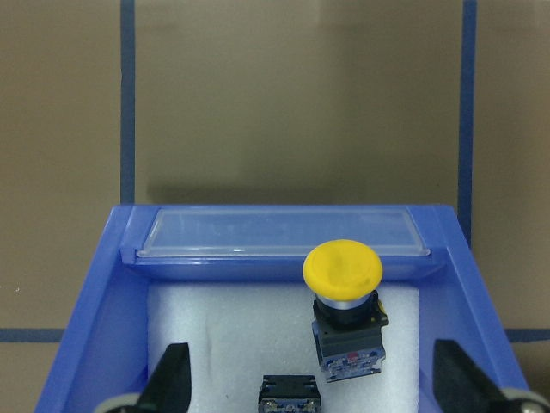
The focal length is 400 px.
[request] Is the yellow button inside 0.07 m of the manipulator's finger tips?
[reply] Yes.
